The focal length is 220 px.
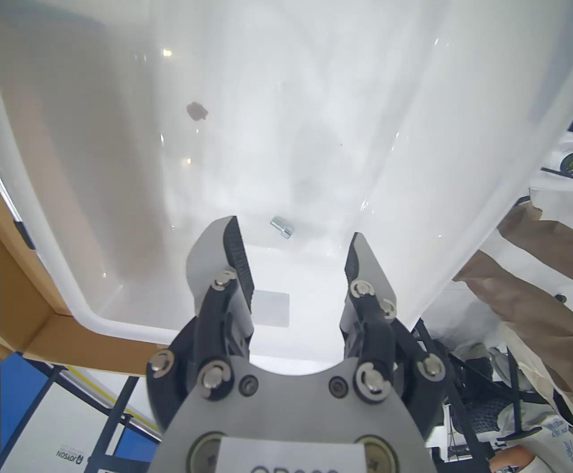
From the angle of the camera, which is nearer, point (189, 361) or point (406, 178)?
point (189, 361)

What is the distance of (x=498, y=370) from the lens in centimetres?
113.0

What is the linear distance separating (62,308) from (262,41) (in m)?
0.381

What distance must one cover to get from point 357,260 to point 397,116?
0.356 feet

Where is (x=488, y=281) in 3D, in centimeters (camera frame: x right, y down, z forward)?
(72.0, 15.1, 69.9)

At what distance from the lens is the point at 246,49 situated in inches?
4.85

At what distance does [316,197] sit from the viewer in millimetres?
178

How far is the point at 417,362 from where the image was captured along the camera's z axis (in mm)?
67

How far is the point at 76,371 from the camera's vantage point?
1.790m

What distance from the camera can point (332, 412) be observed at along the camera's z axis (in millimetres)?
55

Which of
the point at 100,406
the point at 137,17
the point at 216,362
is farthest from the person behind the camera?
the point at 100,406

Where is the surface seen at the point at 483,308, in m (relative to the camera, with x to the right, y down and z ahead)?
(1.109, 0.384, 1.099)

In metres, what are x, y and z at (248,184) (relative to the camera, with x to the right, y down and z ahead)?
(-0.026, -0.043, 0.173)

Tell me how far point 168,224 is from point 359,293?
0.572 feet

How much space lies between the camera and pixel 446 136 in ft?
0.461

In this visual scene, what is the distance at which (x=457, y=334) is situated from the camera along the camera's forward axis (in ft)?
4.024

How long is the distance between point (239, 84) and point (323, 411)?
0.169m

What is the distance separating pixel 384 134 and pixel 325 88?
0.169ft

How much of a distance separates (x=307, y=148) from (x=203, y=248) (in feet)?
0.343

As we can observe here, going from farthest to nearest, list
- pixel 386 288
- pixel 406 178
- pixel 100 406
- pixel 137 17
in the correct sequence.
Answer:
pixel 100 406, pixel 406 178, pixel 137 17, pixel 386 288

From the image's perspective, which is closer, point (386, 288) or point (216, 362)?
point (216, 362)

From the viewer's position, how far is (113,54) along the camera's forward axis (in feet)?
0.381

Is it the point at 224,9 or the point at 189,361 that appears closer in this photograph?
the point at 189,361
